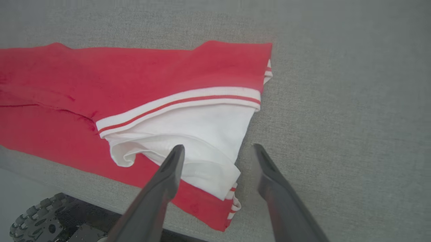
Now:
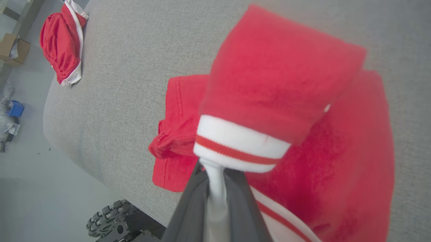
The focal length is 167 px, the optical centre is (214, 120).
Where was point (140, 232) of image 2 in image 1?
[77, 227]
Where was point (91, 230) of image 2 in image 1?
[16, 236]
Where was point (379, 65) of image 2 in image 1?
[243, 16]
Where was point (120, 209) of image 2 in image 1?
[49, 208]
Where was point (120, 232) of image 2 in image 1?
[52, 231]
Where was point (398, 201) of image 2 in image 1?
[255, 121]
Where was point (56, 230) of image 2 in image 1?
out of view
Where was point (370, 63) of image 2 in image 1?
[236, 15]
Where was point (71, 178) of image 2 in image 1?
out of view
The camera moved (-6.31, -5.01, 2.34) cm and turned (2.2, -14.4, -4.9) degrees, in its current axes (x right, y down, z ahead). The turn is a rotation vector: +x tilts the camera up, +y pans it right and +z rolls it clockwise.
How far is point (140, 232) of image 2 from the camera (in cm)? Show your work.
In image 1: (77, 227)
Lens distortion: too large to triangulate
Depth by eye ≈ 50.6 cm
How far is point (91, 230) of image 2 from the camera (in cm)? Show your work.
In image 1: (16, 236)
Lens distortion: too large to triangulate
Depth by eye ≈ 49.6 cm
